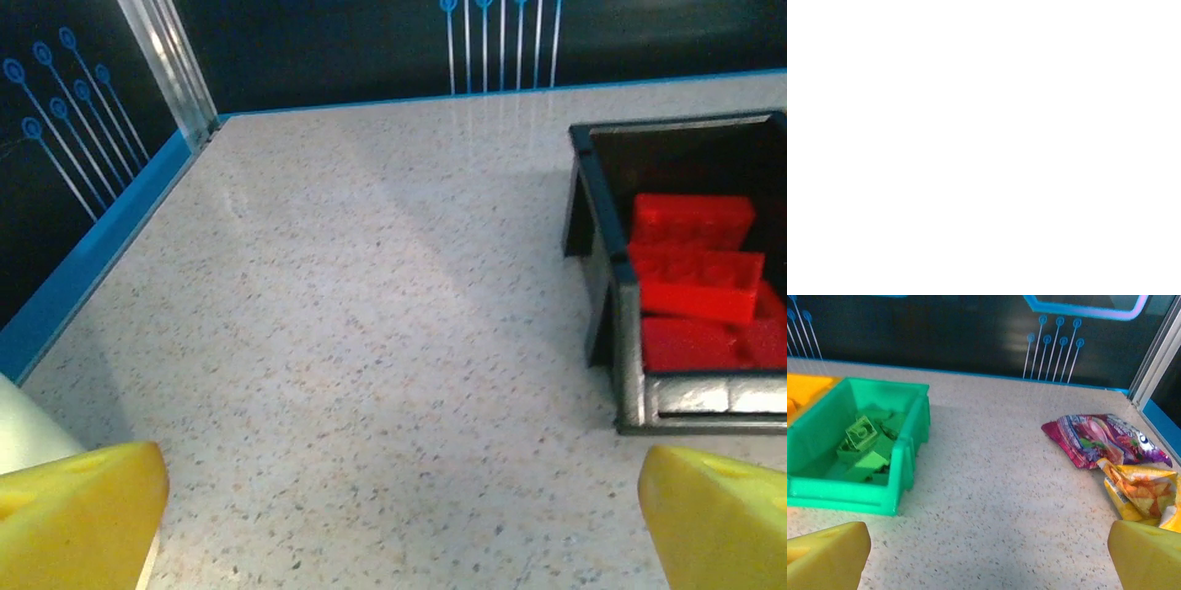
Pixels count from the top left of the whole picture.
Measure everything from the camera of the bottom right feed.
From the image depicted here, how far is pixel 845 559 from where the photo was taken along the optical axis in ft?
0.257

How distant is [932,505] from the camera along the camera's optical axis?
0.279 metres

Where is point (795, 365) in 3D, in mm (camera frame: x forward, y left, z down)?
(528, 420, -175)

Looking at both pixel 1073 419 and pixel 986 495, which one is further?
pixel 1073 419

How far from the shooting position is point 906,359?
1.899 ft

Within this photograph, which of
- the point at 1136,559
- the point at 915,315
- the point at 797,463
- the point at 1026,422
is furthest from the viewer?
the point at 915,315

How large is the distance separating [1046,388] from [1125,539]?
0.488 m

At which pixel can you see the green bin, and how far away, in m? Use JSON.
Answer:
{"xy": [905, 461], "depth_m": 0.246}

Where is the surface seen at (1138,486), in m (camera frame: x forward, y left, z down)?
(0.275, -0.177, 0.049)

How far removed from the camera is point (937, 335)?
541 millimetres

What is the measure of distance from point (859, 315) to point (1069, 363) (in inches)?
19.06

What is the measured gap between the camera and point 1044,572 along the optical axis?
23.0cm

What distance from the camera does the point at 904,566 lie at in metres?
0.224

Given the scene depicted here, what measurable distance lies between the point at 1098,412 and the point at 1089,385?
145 millimetres

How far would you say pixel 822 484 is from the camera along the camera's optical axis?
233 mm

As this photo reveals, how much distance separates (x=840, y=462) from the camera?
1.023ft

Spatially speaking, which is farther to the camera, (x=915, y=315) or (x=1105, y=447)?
(x=915, y=315)

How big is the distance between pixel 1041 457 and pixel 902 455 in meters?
0.206
